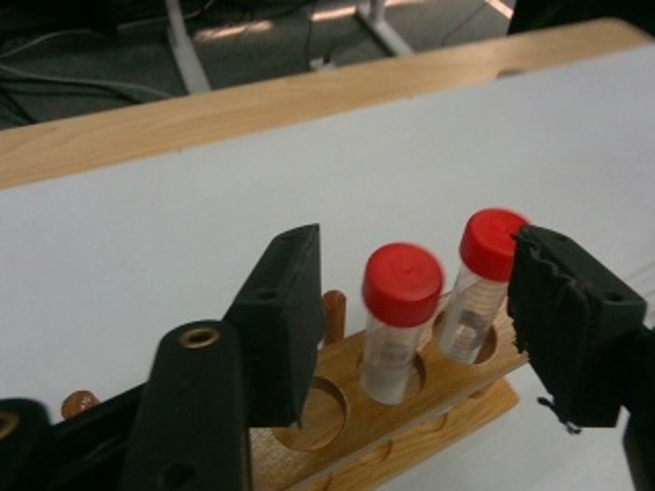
Tell me how wide the red cap at (402, 287) is.
2.0 cm wide.

In this picture, how far from the camera is the red cap at (402, 287)?
11.1 cm, roughly.

